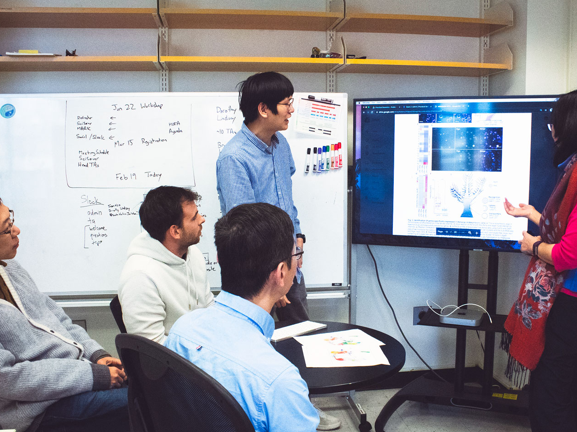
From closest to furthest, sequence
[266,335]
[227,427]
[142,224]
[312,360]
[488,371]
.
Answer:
1. [227,427]
2. [266,335]
3. [312,360]
4. [142,224]
5. [488,371]

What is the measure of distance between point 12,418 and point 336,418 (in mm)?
1587

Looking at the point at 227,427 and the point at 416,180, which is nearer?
the point at 227,427

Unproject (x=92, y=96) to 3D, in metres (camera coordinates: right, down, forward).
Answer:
(-0.97, -0.59, 2.38)

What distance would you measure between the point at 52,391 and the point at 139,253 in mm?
500

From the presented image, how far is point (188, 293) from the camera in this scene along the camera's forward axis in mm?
1770

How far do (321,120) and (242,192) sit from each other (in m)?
0.78

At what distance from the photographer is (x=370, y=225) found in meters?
2.53

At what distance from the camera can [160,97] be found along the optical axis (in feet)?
7.88

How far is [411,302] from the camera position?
9.56ft

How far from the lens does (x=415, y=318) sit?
2.87 m

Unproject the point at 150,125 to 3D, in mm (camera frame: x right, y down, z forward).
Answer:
(-693, -455, 2402)

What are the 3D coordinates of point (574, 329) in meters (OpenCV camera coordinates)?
(1.00, 0.40, 1.66)

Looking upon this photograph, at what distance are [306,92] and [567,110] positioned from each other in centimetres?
128

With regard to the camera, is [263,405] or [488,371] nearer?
[263,405]

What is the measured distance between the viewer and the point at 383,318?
290cm

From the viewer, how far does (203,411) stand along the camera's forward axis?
0.74m

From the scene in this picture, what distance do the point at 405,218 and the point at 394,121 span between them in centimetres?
51

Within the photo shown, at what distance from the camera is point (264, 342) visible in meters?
0.87

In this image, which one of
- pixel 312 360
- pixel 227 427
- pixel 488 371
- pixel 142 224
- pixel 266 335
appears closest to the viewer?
pixel 227 427

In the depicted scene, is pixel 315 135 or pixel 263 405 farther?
pixel 315 135

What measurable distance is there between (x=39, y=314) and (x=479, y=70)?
2.49 meters

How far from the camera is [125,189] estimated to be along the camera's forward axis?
94.9 inches
